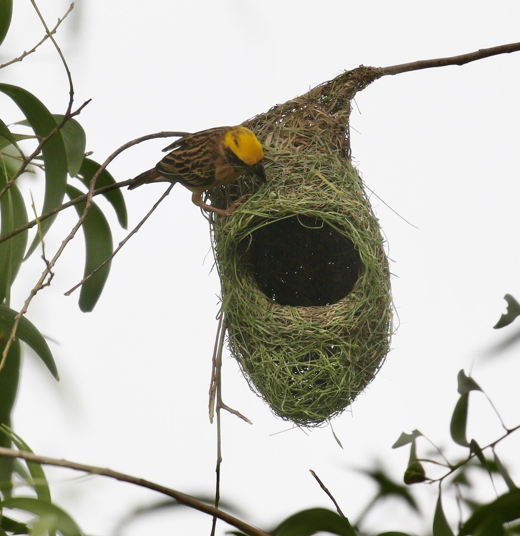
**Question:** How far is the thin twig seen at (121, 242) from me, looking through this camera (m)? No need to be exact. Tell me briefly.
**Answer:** Somewhere near 0.89 meters.

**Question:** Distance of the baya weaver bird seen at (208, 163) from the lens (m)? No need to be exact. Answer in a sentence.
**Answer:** It's 0.95 meters away.

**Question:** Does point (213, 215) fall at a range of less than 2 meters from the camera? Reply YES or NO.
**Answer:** YES

